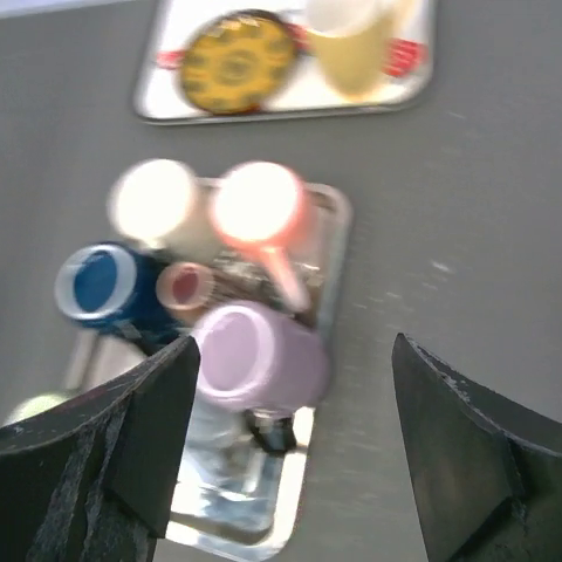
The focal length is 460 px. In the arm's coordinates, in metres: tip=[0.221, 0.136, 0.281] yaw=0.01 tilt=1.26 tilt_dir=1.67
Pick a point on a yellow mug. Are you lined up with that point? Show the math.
Yellow mug: at (349, 32)
Spot straight below the gripper: (381, 419)
Gap right in the image ≈ 0.003 m
Gap up in the image ≈ 0.310 m
Image right, in the arm's axes = (cos(yaw), sin(yaw)) = (cos(0.01), sin(0.01)) = (1.000, 0.010)
Image up, in the arm's axes = (-sin(yaw), cos(yaw)) = (-0.010, 1.000)
Move = gap right × image right + gap up × image up = 0.003 × (1.000, 0.010) + 0.310 × (-0.010, 1.000) = (0.000, 0.310) m
New position = tip + move = (0.221, 0.136) + (0.000, 0.310) = (0.221, 0.446) m
Length of the move = √(0.000² + 0.310²) = 0.310 m
Lined up (within 0.02 m)? 0.310 ≥ 0.02, so no
